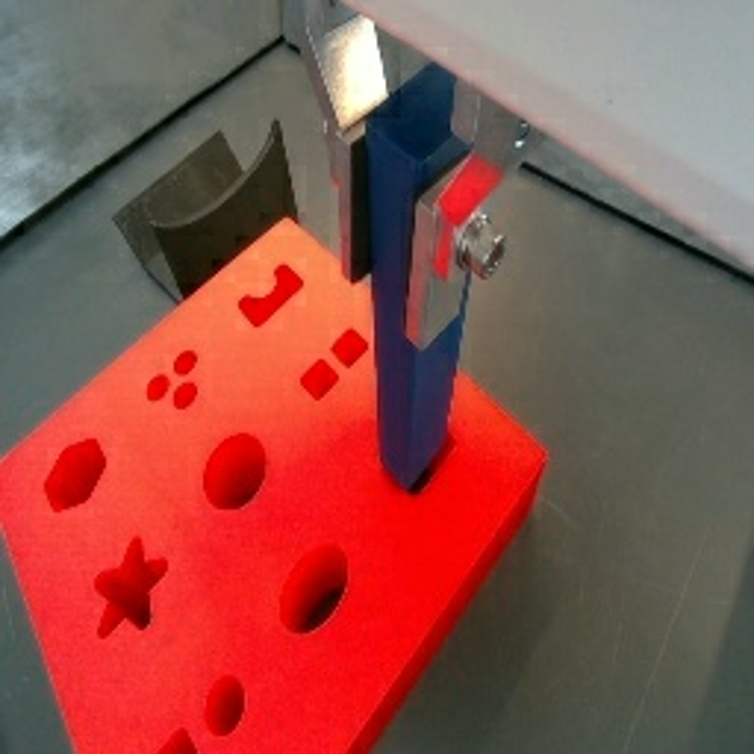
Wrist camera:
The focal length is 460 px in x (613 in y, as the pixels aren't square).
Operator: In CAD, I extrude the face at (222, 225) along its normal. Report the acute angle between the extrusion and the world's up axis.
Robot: 87°
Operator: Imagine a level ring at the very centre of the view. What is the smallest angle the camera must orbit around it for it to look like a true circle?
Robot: 38°
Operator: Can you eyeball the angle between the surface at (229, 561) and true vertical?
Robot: 89°
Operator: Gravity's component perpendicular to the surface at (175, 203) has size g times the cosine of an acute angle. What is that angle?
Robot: 53°
